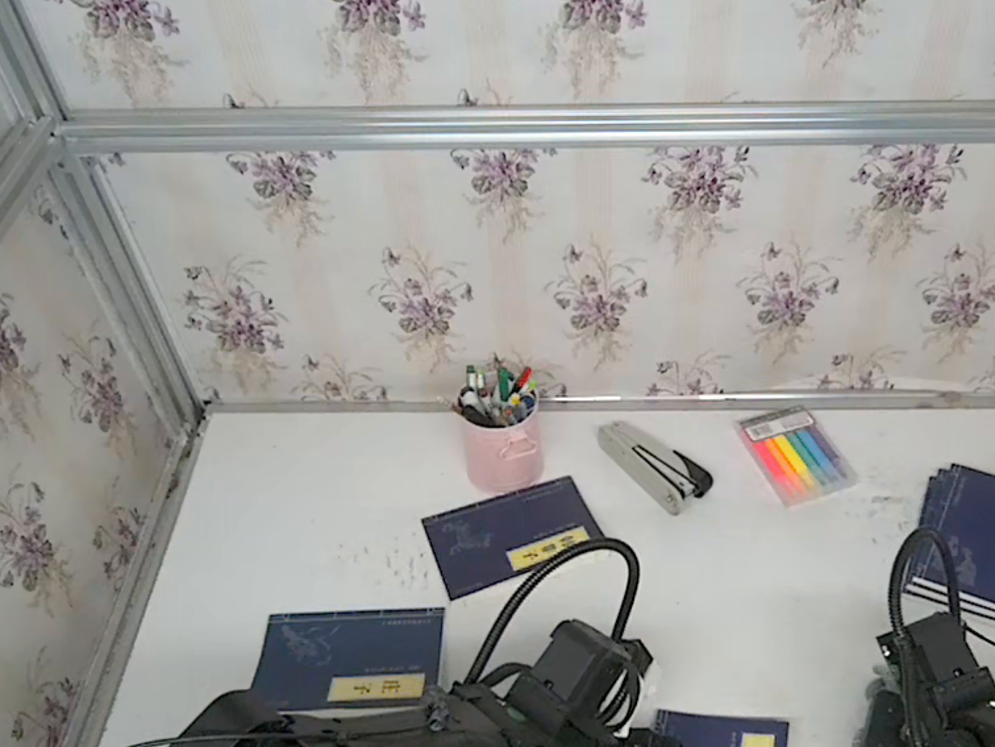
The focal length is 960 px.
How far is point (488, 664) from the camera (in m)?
0.751
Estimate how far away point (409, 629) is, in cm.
101.4
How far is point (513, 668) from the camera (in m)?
0.748
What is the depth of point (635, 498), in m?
1.143
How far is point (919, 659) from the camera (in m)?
0.731
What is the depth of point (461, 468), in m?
1.166
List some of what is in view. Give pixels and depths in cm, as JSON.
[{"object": "pink pen cup", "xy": [503, 463], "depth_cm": 108.1}, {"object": "blue book", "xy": [483, 544], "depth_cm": 108.6}, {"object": "grey black stapler", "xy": [670, 486], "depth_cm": 112.0}, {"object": "blue book", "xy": [320, 662], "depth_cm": 98.4}]
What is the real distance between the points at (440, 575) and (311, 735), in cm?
55.1
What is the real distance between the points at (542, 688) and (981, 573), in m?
0.548
